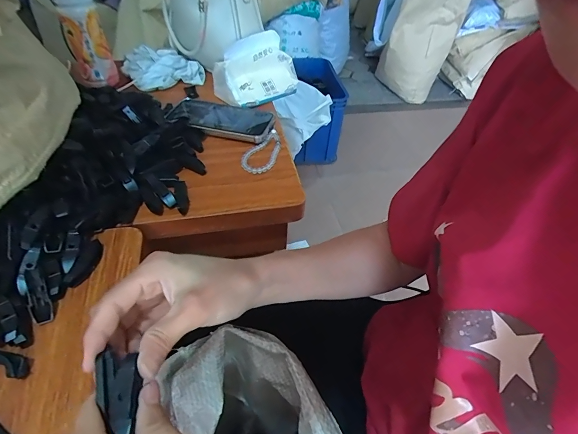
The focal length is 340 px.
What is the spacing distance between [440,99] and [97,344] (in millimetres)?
2080

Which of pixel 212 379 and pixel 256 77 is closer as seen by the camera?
pixel 212 379

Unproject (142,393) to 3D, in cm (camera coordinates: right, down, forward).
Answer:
(-8.7, 10.5, 20.0)

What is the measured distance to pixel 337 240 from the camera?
35.7 centimetres

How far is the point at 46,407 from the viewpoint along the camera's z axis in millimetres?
265

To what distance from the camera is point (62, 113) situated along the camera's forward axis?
382mm

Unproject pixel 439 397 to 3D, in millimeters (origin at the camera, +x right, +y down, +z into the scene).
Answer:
(93, 111, 208)

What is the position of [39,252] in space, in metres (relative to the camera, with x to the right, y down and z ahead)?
(-0.247, 0.035, 0.333)

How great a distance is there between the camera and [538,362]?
0.163 m

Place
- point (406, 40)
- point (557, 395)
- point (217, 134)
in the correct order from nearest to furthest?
point (557, 395) → point (217, 134) → point (406, 40)

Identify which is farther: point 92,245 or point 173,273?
point 92,245

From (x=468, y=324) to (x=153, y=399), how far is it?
189 mm

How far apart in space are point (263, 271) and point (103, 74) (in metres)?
0.555

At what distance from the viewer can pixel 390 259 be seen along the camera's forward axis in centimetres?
35.9

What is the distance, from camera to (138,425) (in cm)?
18.7

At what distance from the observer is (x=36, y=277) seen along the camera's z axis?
0.320 meters

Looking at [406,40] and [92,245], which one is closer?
[92,245]

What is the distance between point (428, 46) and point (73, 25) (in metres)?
1.665

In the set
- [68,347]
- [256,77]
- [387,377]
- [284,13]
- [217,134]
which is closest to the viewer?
[68,347]

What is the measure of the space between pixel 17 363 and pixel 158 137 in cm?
30.4

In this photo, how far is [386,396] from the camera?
0.320 m

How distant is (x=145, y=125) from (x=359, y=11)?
2495 mm

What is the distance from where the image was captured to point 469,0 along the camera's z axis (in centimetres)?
154.9
